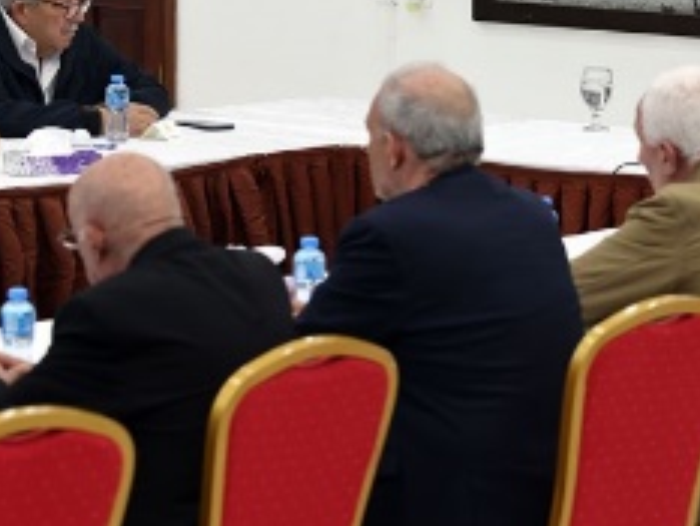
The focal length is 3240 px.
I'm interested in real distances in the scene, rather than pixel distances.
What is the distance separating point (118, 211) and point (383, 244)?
1.51ft

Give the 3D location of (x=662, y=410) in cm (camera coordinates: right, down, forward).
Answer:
(49, 23, 509)

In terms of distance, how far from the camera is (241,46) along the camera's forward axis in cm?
1229

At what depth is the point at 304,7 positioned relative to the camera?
12.1m

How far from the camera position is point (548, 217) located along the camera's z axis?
5228mm

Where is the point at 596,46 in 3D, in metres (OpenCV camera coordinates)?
(0.87, -0.76, 11.41)

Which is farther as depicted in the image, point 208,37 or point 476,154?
point 208,37

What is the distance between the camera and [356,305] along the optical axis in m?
5.00

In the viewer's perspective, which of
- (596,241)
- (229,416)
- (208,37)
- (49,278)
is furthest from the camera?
(208,37)

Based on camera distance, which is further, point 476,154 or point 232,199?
point 232,199

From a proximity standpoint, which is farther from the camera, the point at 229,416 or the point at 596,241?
the point at 596,241

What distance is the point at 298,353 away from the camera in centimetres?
453

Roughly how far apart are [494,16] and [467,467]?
674 centimetres

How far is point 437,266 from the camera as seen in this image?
4.97m

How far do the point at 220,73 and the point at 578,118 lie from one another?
61.8 inches

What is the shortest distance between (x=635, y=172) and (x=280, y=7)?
15.0ft

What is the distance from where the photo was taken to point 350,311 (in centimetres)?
501

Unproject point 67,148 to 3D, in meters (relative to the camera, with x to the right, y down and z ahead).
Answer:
(-0.66, -0.27, 7.54)

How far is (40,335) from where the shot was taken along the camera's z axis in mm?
5543

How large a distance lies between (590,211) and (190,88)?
4.74 metres

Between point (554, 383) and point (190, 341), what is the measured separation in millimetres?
739

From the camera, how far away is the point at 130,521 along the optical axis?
4573 millimetres

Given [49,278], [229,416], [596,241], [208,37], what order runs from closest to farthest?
[229,416]
[596,241]
[49,278]
[208,37]
